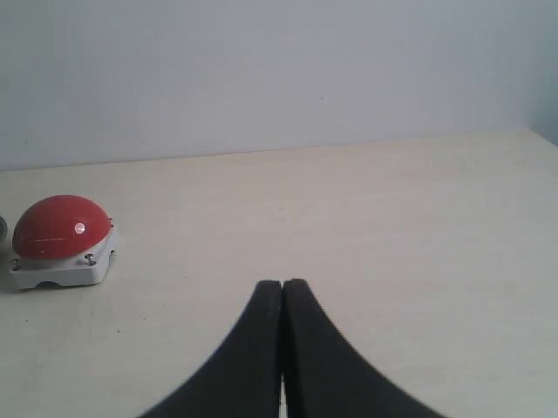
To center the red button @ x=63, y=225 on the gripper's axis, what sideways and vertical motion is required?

0.206m to the left, 0.103m down.

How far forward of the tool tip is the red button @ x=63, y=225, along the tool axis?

0.283m.

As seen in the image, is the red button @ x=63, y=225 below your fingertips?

No.

